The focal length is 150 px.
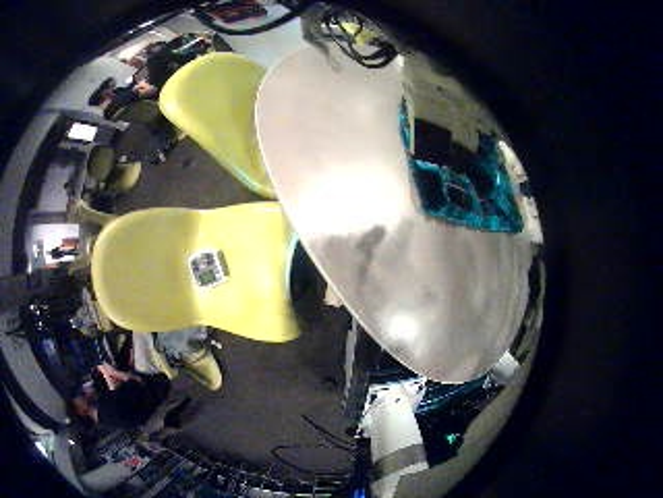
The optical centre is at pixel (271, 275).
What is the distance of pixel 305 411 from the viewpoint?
1.06 metres

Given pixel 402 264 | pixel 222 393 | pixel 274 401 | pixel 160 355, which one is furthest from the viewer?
pixel 222 393

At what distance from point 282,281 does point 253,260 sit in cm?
12.6

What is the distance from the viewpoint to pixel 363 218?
152 millimetres

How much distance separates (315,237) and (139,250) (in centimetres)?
56.9

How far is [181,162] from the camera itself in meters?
1.22

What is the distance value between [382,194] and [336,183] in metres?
0.06

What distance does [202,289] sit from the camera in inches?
25.08

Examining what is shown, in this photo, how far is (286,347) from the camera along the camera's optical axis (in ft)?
3.46

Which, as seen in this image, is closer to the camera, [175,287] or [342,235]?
[342,235]

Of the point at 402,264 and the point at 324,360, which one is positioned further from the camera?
the point at 324,360

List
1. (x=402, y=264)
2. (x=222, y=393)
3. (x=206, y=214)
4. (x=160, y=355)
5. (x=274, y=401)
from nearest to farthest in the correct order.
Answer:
(x=402, y=264) → (x=206, y=214) → (x=160, y=355) → (x=274, y=401) → (x=222, y=393)

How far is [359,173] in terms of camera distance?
0.14 meters

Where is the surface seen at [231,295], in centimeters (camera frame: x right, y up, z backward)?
(-15.1, -7.6, -59.1)

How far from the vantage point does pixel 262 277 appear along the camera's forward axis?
542mm

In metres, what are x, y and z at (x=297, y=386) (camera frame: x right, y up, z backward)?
(0.219, -0.882, -1.063)

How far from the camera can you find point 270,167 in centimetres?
17.7

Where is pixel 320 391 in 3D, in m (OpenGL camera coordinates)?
(0.393, -0.899, -1.006)

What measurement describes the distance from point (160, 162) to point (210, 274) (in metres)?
1.88

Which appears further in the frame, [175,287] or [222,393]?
[222,393]

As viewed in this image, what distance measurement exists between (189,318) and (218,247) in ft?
1.07

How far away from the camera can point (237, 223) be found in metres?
0.55

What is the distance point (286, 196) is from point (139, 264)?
1.804 ft
